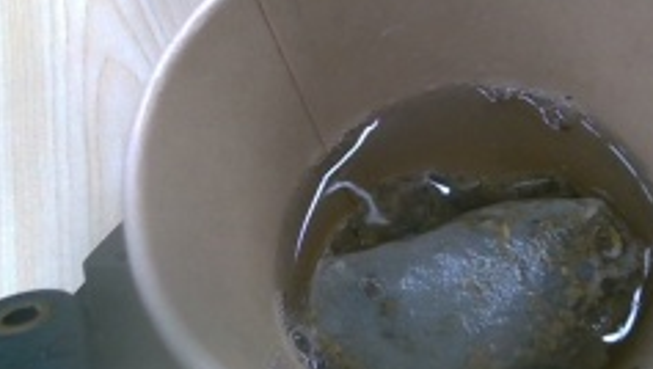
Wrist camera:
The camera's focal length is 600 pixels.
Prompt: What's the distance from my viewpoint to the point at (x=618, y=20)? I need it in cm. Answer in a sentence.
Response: The z-distance from the camera to the point at (x=618, y=20) is 6.7 centimeters.

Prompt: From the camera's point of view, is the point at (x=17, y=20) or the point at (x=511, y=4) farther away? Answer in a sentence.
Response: Between the point at (x=511, y=4) and the point at (x=17, y=20), the one lying at greater depth is the point at (x=17, y=20).

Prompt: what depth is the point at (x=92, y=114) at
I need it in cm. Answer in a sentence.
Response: By my estimate, the point at (x=92, y=114) is 19.2 centimeters from the camera.

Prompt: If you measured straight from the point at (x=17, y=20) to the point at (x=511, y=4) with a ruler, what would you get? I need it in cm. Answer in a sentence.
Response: The straight-line distance between the point at (x=17, y=20) and the point at (x=511, y=4) is 20.7 centimeters.

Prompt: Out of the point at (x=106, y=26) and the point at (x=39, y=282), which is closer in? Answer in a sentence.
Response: Of the point at (x=106, y=26) and the point at (x=39, y=282), the shallower in depth is the point at (x=39, y=282).

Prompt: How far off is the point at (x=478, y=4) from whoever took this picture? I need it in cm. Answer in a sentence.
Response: From where the picture was taken, the point at (x=478, y=4) is about 7.6 centimeters away.

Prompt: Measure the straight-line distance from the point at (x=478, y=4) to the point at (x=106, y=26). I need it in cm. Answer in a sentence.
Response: Measured in 3D, the distance from the point at (x=478, y=4) to the point at (x=106, y=26) is 17.2 centimeters.

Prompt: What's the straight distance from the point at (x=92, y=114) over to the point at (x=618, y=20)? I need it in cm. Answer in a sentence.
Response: Measured point to point, the point at (x=92, y=114) and the point at (x=618, y=20) are 16.4 centimeters apart.

